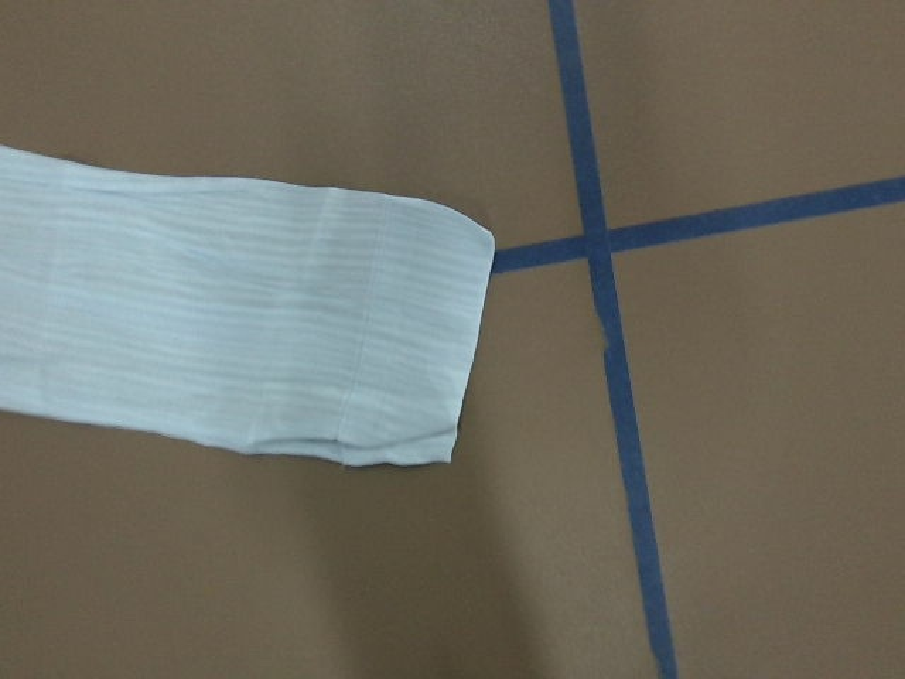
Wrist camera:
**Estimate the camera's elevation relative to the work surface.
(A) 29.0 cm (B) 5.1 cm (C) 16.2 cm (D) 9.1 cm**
(A)

